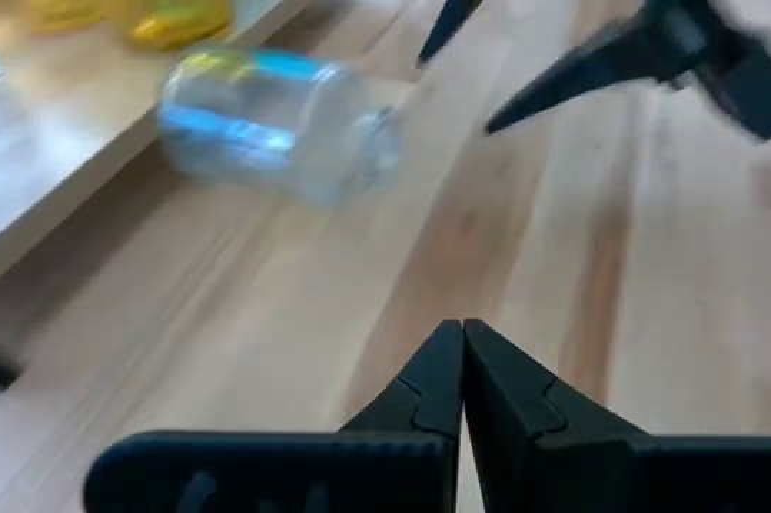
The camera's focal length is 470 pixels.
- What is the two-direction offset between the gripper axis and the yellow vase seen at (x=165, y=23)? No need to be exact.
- left 13 centimeters, up 9 centimeters
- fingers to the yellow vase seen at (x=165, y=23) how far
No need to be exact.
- 21 centimeters
